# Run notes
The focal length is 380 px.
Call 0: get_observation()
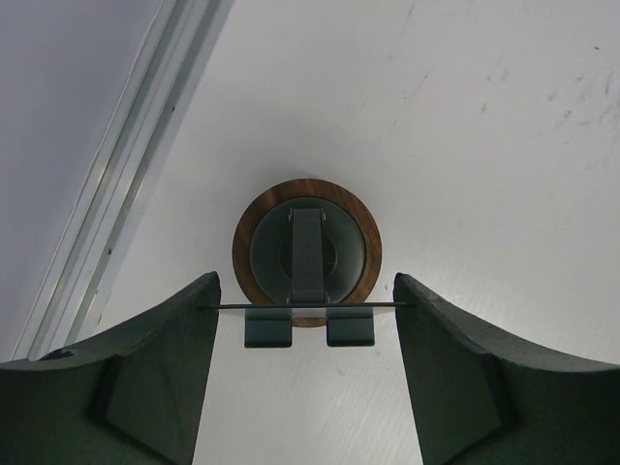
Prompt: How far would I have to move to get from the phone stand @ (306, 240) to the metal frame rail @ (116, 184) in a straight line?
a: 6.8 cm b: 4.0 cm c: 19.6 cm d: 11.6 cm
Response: c

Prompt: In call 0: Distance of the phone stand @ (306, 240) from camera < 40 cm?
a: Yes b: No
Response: a

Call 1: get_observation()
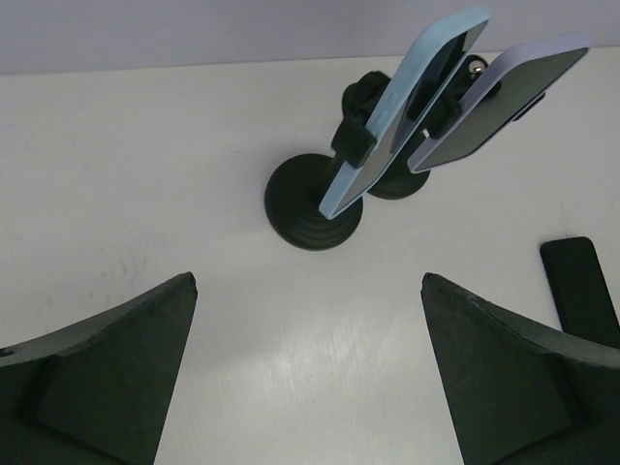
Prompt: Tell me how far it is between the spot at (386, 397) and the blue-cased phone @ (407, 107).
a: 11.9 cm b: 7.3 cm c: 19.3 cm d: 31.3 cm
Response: d

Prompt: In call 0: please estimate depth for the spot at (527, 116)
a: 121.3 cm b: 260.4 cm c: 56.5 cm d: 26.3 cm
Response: d

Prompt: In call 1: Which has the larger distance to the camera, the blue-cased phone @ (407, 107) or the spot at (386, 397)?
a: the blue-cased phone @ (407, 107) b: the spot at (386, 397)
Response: b

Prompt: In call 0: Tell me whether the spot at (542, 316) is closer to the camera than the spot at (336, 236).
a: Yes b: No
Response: b

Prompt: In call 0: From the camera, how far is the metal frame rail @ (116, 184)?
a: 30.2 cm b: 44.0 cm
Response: a

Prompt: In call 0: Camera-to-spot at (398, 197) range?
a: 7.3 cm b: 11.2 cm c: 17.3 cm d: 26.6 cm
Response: d

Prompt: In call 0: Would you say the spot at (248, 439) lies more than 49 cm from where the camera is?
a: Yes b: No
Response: b

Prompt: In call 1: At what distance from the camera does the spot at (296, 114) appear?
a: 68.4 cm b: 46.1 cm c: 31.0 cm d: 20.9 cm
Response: b

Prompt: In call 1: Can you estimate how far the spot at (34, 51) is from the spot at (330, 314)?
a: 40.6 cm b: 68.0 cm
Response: a

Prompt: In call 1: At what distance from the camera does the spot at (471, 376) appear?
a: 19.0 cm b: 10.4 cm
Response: b

